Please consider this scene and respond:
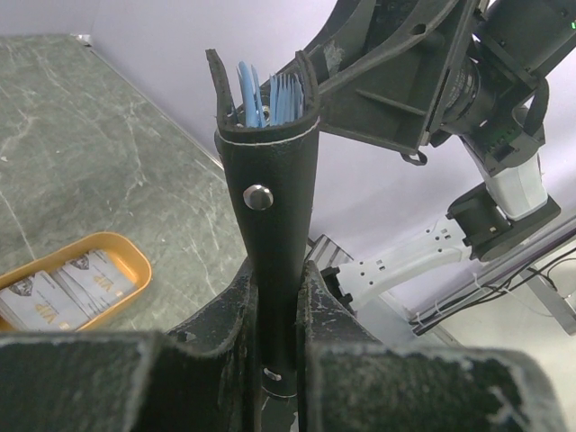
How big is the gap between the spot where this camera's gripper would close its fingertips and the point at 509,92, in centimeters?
25.5

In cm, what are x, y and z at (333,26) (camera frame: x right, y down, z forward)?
(2.7, -11.1, 22.8)

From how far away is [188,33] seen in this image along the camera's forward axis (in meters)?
0.816

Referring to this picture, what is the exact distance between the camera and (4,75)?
0.680 meters

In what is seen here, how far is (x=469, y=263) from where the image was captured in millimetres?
794

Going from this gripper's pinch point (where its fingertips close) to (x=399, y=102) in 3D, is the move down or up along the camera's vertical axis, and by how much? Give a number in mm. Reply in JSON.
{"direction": "up", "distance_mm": 81}

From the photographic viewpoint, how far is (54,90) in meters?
0.720

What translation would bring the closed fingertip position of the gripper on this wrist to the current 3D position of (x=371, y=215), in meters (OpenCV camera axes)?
(0.182, -0.019, 0.692)

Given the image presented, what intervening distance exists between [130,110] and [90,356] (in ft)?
2.819

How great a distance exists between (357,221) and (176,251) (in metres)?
0.404

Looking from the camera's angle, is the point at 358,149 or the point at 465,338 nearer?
the point at 358,149

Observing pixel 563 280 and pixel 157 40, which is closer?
pixel 563 280

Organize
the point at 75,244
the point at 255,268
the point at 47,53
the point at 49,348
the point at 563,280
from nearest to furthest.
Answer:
the point at 49,348
the point at 255,268
the point at 75,244
the point at 563,280
the point at 47,53

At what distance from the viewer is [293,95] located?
0.097 meters

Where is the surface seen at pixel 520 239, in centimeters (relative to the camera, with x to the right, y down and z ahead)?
(32.2, 3.3, 52.1)

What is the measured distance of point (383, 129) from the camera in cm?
21.4

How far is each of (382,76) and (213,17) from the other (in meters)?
0.694

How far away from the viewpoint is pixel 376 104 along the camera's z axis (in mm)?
205

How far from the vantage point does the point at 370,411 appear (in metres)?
0.030

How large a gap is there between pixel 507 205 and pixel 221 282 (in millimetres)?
443

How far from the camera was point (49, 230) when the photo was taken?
0.546 meters

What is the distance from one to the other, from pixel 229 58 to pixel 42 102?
0.351m

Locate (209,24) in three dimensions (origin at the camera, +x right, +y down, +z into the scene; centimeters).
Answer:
(-15.8, -38.6, 79.0)

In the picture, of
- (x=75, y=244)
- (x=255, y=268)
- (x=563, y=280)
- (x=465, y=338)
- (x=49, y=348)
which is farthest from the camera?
(x=465, y=338)

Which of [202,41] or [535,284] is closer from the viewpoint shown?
[535,284]

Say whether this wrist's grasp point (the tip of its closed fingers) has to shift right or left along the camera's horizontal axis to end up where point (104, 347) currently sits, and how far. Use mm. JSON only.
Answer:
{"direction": "left", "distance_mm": 16}

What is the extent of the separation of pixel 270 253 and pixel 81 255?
20.48 inches
